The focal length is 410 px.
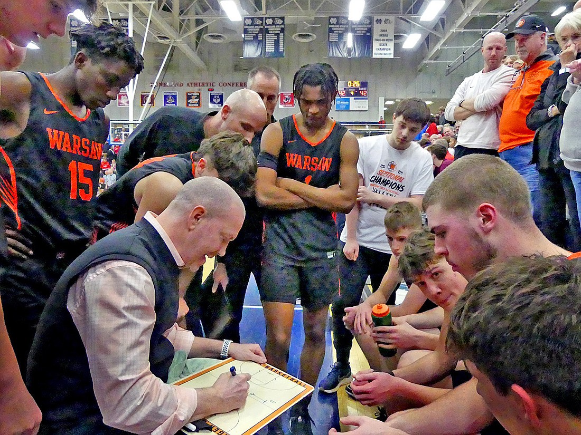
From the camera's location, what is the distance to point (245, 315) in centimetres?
399

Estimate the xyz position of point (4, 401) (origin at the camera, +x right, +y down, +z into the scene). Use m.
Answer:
(-0.56, 0.36, 0.80)

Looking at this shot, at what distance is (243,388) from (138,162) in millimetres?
1739

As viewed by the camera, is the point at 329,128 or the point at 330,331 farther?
the point at 330,331

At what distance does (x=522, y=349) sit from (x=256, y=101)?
188cm

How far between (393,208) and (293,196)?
649mm

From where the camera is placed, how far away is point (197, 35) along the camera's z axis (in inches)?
574

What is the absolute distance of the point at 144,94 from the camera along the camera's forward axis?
50.1 ft

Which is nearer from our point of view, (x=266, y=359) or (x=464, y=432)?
(x=464, y=432)

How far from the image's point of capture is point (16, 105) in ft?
5.11

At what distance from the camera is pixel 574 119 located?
8.23 feet

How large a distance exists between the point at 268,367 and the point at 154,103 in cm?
1504

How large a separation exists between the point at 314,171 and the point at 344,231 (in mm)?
823

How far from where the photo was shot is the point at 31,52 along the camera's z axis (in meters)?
14.4

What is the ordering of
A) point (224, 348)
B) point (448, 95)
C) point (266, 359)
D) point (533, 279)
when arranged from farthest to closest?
point (448, 95)
point (266, 359)
point (224, 348)
point (533, 279)

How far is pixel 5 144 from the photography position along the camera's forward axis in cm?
155

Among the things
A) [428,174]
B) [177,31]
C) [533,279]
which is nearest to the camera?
[533,279]

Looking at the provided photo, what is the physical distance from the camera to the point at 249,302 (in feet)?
14.5

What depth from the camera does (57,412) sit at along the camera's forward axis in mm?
1155

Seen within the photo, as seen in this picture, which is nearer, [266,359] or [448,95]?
[266,359]

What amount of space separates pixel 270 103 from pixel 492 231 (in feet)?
6.04

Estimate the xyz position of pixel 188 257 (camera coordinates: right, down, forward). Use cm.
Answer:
(-33, 13, 131)

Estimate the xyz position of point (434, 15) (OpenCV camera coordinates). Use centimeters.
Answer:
(334, -471, 952)
